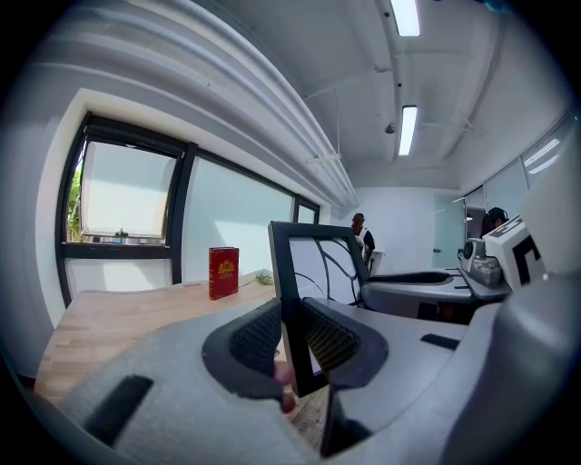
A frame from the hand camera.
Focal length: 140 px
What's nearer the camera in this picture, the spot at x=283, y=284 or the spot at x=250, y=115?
spot at x=283, y=284
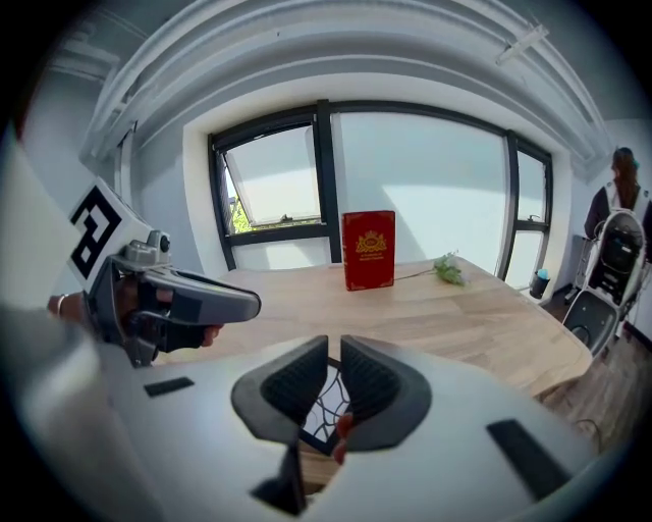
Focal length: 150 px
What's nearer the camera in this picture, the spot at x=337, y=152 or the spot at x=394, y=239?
spot at x=394, y=239
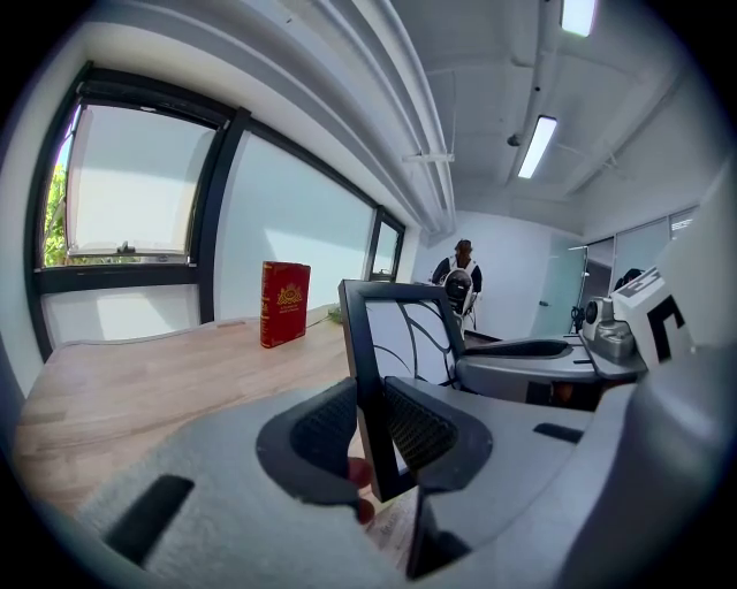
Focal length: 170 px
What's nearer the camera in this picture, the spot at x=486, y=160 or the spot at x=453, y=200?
spot at x=453, y=200
